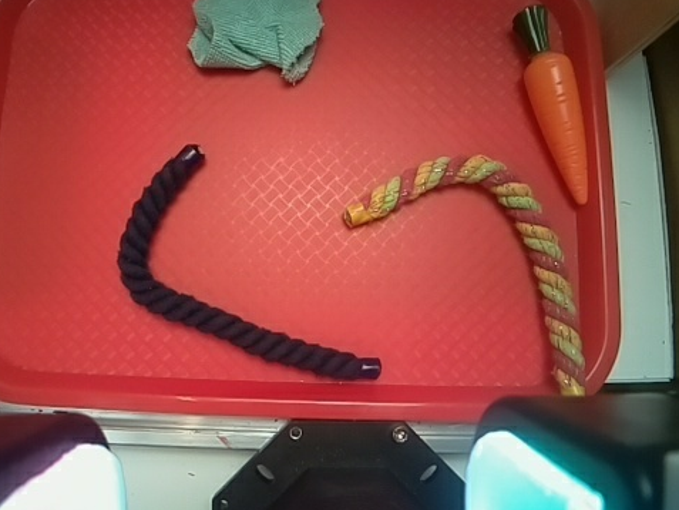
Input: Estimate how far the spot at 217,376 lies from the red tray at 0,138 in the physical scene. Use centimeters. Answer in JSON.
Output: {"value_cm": 22.0}
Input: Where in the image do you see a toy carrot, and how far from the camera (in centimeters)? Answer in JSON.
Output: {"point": [554, 96], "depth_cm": 30.2}
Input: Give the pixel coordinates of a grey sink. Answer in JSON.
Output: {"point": null}
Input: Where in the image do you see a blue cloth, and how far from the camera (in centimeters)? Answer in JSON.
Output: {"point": [256, 23], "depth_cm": 30.3}
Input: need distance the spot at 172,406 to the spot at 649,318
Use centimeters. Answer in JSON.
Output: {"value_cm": 30.8}
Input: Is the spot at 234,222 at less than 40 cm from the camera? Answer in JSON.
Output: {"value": true}
